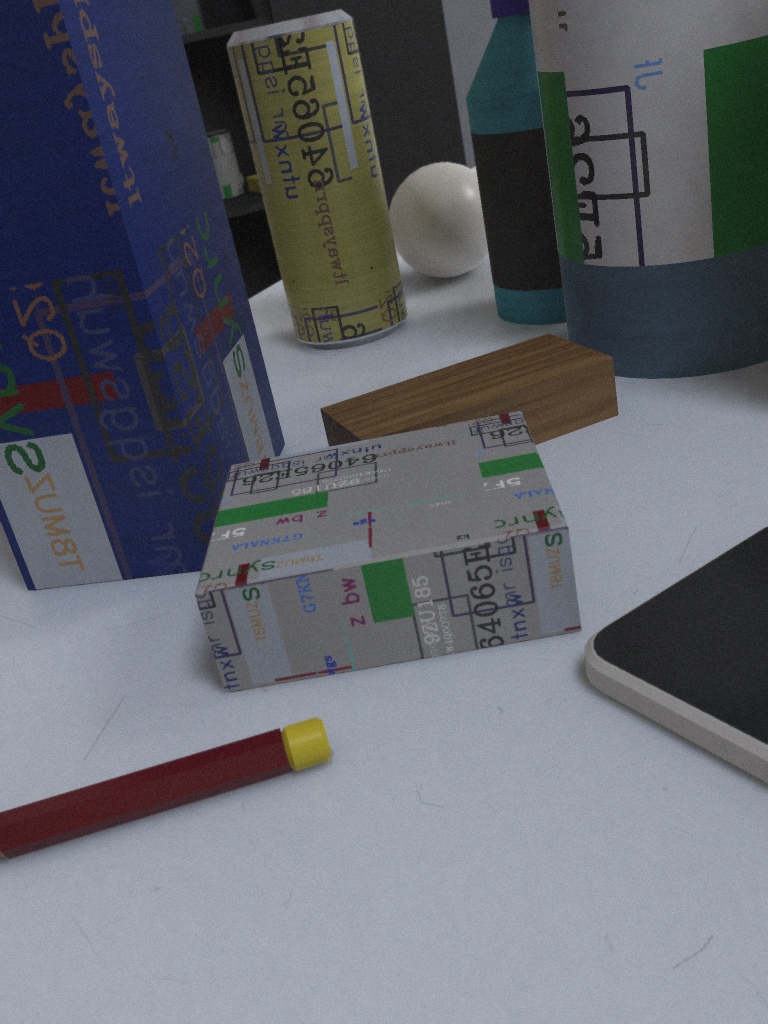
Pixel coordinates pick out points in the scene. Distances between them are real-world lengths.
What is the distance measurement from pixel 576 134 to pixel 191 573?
0.189 metres

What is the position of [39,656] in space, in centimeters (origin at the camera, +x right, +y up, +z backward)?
(-9.0, -3.8, -27.2)

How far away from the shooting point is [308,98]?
16.35 inches

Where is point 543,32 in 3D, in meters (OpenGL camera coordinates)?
(0.052, 0.156, -0.337)

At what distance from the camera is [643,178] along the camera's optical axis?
1.088ft

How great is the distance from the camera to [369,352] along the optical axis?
1.485 feet

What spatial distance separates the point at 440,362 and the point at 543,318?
5.2cm

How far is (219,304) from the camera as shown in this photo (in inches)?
12.50

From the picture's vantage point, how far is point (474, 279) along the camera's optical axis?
1.735ft

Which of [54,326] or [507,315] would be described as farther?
[507,315]

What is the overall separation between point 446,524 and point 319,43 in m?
0.260

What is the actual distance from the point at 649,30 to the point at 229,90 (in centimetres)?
190.1

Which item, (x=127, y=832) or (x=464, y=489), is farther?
(x=464, y=489)

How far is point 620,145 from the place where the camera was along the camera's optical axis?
33.0 cm

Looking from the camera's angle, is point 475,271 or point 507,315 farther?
point 475,271

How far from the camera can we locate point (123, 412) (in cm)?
27.6

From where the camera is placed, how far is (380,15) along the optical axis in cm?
181.3
